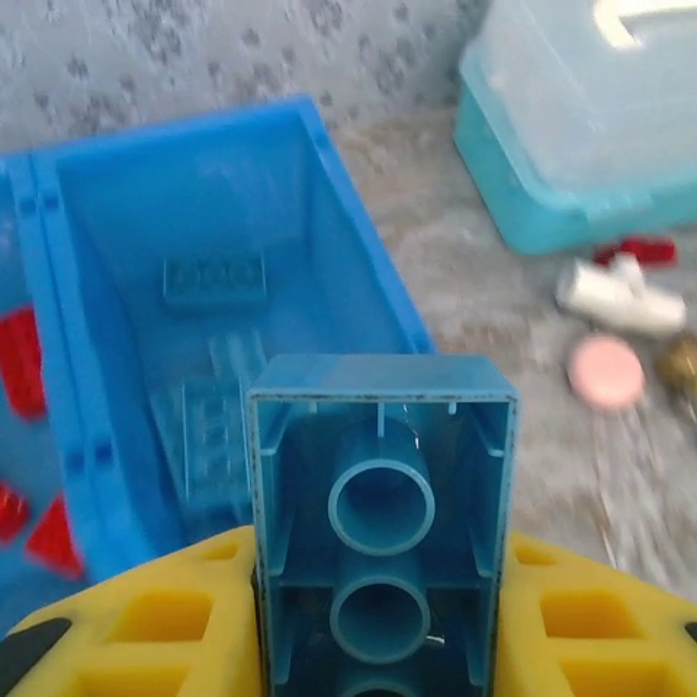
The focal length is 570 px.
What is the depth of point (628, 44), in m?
0.360
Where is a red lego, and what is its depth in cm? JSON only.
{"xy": [13, 333], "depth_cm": 33.9}
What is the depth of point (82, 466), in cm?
22.1
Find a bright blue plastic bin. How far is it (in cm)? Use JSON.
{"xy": [251, 180], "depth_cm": 34.9}
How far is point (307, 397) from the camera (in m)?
0.070
